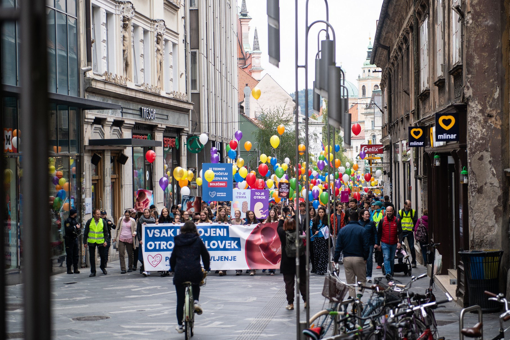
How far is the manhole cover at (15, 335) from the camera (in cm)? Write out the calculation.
Endpoints: (6, 335), (23, 334)
Actual span ≈ 26.6 cm
Span in the image = sqrt((23 - 6)^2 + (335 - 334)^2) = 17 px
Focal length ≈ 690 px
Distance from the camera = focal length * actual span / span in the image = 690 * 26.6 / 17 = 1079.6 cm
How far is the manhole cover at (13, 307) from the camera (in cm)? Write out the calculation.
Endpoints: (5, 307), (22, 307)
Actual span ≈ 33.0 cm
Span in the image = 22 - 5 = 17 px
Distance from the camera = focal length * actual span / span in the image = 690 * 33.0 / 17 = 1339.4 cm
